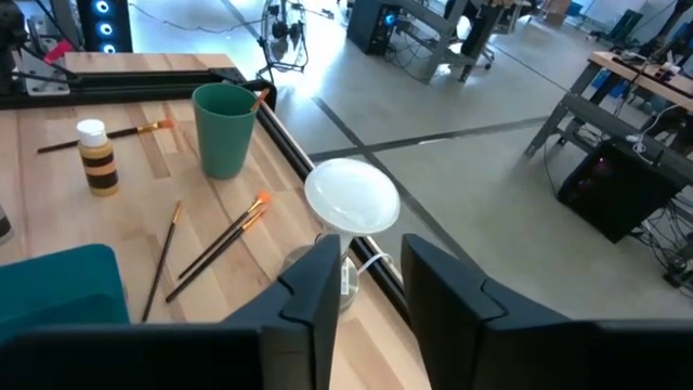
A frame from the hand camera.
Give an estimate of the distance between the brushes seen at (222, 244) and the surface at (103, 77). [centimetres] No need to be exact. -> 41 cm
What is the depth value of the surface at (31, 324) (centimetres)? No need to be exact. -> 33 cm
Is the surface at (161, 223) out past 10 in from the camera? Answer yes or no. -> Yes
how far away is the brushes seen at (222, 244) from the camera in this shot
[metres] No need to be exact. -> 0.45 m
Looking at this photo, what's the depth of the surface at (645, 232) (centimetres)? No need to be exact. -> 226 cm
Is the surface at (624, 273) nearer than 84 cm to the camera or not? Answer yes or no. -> No
